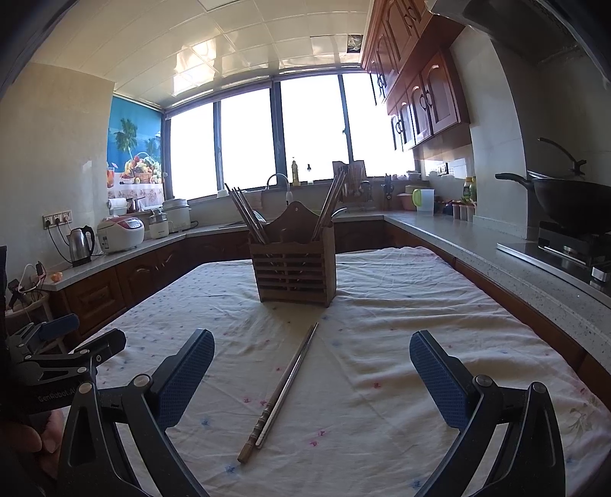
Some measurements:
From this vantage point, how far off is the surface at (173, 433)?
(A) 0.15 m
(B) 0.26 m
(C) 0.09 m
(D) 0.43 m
A

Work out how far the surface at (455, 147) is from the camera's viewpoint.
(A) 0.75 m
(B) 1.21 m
B

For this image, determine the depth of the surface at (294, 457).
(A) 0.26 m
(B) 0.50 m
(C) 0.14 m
C

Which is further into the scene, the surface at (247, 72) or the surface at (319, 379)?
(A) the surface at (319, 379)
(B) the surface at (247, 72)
B

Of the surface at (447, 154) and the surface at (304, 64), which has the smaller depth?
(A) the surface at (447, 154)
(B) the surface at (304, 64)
A

